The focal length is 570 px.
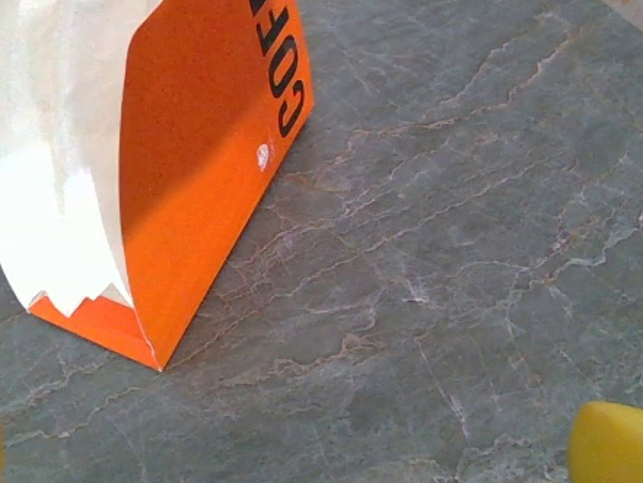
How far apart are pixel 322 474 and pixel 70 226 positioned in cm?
10.1

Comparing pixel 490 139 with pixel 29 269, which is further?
pixel 490 139

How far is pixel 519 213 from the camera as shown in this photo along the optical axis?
0.710 feet

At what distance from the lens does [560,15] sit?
29.8 cm

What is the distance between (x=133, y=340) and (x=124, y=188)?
6.3 cm

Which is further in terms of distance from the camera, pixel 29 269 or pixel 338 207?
pixel 338 207

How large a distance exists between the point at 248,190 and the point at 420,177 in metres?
0.07

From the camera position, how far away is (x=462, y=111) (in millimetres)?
252

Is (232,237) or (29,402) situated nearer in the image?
(29,402)

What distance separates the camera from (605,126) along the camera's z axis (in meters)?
0.24

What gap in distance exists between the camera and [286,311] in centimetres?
19.1

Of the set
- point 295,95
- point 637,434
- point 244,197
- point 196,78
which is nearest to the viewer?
point 637,434

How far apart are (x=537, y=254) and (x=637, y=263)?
33mm

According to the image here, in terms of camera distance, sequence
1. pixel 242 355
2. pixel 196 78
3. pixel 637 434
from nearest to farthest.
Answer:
pixel 637 434, pixel 196 78, pixel 242 355

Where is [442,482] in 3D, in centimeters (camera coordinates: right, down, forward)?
(3.2, 6.5, 15.9)

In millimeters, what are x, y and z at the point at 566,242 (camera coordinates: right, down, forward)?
(86, 0, 207)

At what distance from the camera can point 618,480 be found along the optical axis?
8.6cm

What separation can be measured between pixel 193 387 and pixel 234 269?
0.147 feet

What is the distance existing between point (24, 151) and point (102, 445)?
0.09 m

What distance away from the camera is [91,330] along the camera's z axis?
18.2 cm

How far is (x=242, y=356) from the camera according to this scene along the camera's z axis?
181 mm

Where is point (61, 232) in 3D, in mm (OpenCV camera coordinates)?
(-78, -3, 166)

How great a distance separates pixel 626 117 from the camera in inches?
9.79
